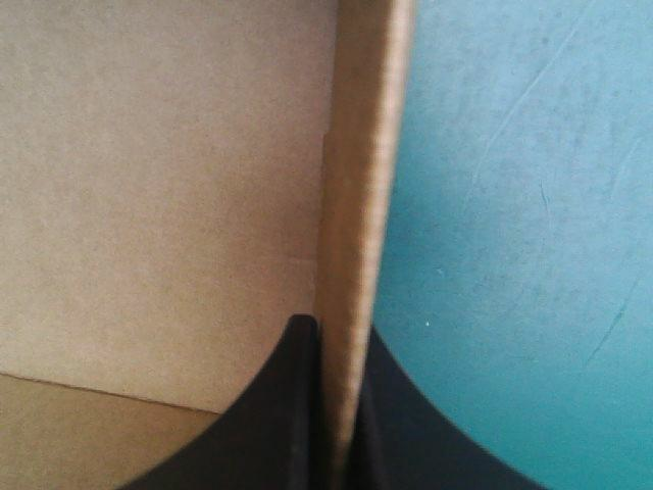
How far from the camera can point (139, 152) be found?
17.0 centimetres

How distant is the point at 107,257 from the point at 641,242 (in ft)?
0.631

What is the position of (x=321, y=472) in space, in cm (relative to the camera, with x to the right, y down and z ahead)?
(-0.1, 4.7, 9.5)

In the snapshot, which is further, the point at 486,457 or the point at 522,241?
the point at 522,241

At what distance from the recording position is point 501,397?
203 mm

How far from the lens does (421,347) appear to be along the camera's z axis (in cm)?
20.3

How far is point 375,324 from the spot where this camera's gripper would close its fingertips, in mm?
84

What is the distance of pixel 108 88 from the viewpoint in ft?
0.545

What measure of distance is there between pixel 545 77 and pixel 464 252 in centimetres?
6.9

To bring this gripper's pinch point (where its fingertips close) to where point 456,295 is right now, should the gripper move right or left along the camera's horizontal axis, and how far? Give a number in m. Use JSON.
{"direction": "right", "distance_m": 0.050}

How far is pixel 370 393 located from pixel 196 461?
0.032m

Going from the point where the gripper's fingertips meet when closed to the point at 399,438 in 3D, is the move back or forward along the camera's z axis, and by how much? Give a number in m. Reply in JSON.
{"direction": "back", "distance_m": 0.051}

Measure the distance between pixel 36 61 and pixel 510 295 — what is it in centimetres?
18.7

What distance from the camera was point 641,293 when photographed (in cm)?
18.8

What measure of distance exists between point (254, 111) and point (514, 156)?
0.314 feet

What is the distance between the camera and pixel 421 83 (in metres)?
0.185

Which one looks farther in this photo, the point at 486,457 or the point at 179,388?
the point at 179,388

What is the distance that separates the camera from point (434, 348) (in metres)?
0.203

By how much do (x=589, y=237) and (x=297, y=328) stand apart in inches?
5.13

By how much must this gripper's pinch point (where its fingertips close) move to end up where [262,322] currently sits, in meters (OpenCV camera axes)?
(-0.024, 0.004, 0.058)

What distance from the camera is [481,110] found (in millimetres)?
185

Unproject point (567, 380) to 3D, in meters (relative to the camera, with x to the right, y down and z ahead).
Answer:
(0.094, 0.062, 0.198)

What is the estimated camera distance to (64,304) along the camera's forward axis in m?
0.188

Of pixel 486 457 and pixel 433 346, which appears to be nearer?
pixel 486 457

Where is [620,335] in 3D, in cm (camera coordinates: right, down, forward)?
(11.2, 4.3, 19.2)
